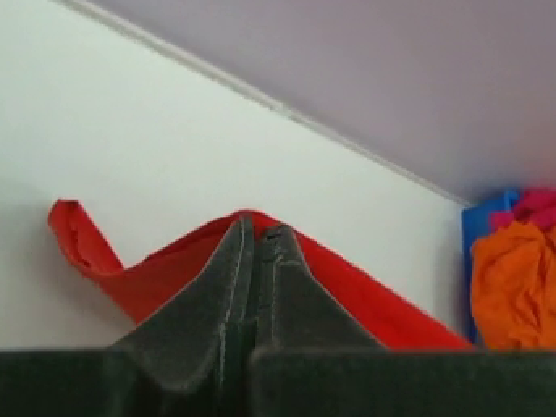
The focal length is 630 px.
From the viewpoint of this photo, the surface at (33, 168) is 58.9 cm away.
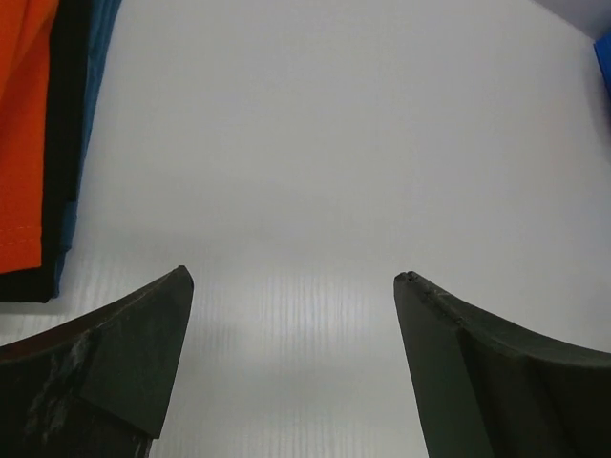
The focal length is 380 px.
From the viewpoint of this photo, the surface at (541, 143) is 45.1 cm away.
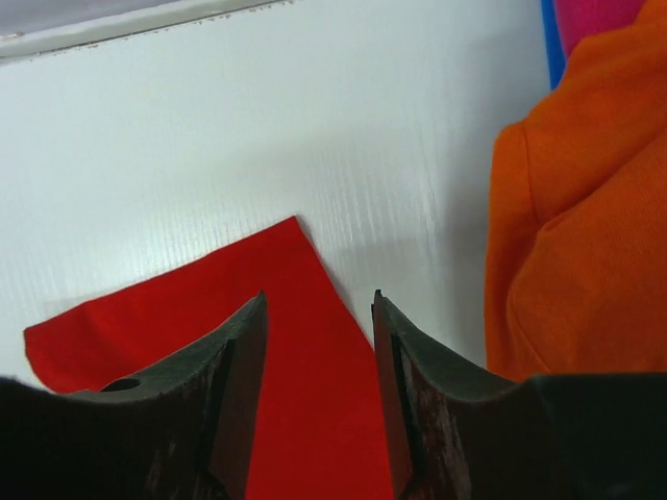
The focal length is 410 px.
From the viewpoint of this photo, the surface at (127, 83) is 21.7 cm away.
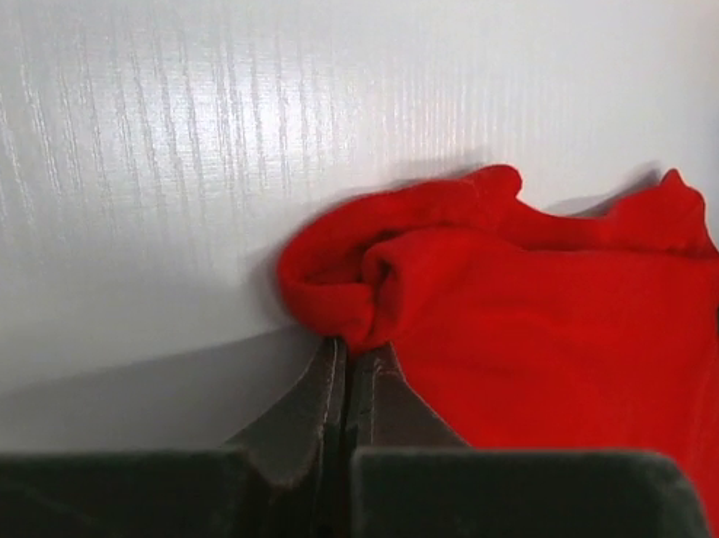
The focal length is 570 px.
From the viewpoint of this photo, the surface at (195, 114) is 11.9 cm away.
